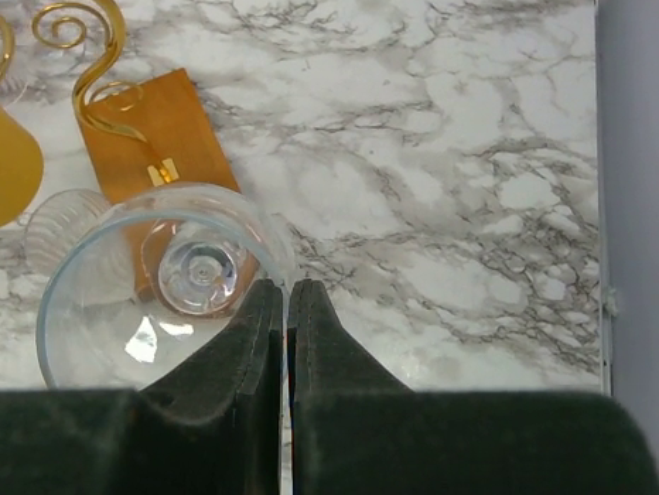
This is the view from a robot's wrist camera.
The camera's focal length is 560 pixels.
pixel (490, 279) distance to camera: 0.522 m
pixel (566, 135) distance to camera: 0.569 m
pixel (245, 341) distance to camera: 0.098 m
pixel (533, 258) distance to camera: 0.529 m
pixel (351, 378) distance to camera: 0.081 m
